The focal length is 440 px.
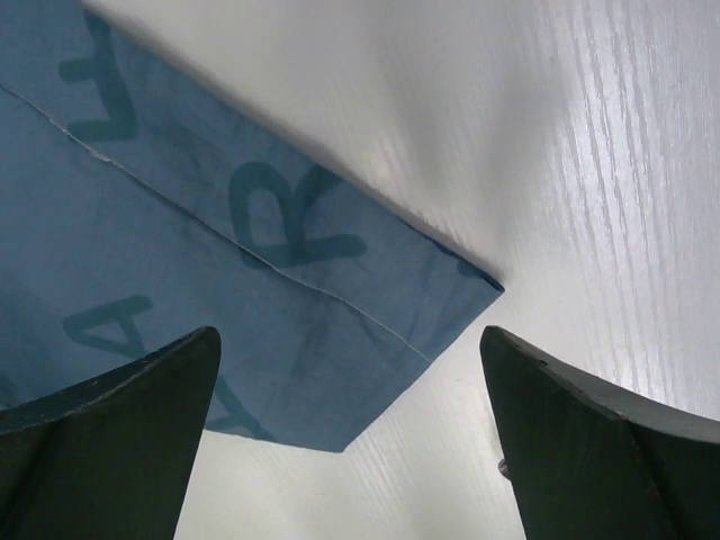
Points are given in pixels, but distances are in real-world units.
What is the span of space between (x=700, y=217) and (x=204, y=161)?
18.6 cm

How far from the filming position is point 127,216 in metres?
0.203

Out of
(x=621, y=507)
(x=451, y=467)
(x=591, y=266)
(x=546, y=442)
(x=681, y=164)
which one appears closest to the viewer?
(x=621, y=507)

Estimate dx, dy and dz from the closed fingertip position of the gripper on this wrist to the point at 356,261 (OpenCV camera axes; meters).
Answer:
(0.002, -0.025, 0.039)

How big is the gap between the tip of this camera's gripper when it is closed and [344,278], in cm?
4.9

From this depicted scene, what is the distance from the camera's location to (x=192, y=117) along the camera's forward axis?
171mm

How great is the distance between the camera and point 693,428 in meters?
0.069

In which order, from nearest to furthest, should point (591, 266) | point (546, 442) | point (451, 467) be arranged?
point (546, 442) → point (591, 266) → point (451, 467)

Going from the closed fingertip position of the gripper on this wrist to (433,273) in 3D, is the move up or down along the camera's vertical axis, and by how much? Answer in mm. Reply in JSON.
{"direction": "up", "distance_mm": 20}

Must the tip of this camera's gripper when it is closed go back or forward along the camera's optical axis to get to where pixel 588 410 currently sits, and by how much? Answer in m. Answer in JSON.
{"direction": "back", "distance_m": 0.066}

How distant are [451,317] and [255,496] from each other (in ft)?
0.686

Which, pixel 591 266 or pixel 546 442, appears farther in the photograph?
pixel 591 266

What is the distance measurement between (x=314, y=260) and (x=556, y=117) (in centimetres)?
10.8

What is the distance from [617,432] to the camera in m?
0.074

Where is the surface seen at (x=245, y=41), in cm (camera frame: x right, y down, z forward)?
(-4.0, -8.3, 15.5)

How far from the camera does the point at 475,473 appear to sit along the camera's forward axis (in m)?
0.241

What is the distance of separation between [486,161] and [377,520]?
0.788 feet

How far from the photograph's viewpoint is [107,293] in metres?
0.232

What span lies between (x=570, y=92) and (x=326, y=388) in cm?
17.2

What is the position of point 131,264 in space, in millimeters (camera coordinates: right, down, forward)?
(-114, -4, 218)

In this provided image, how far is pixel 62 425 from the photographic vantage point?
2.79 inches

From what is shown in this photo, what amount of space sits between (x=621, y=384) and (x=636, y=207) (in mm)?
83

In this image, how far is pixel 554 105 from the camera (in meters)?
0.143

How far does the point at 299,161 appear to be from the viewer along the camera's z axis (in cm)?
17.1

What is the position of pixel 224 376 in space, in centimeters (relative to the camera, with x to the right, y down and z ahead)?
(-7.5, 5.7, 24.5)

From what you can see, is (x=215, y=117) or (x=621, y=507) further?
(x=215, y=117)

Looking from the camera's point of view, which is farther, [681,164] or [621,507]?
[681,164]
